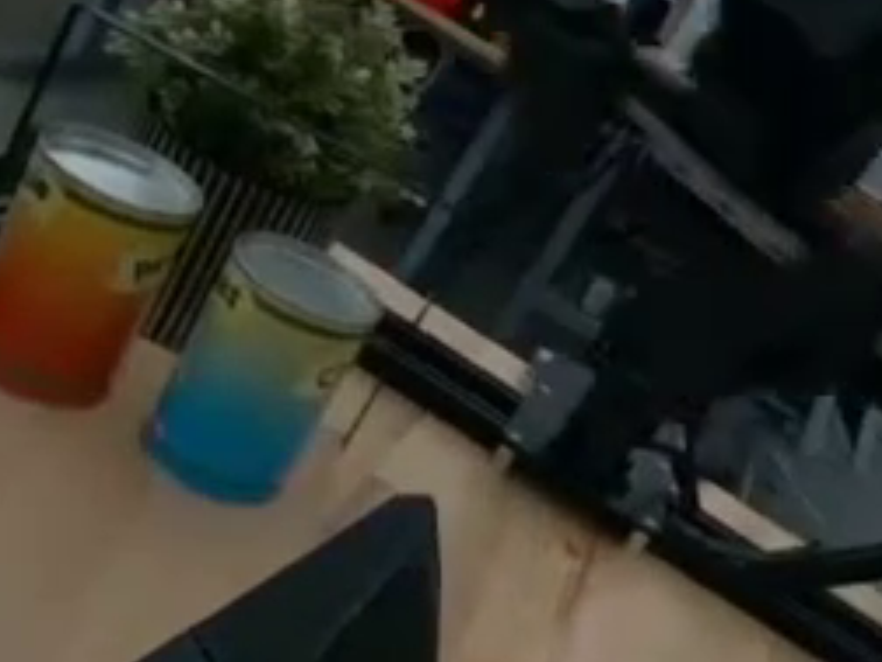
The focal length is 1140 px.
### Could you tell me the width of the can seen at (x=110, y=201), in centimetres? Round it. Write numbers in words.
Six centimetres

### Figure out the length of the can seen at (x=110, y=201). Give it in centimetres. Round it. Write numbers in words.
Eleven centimetres

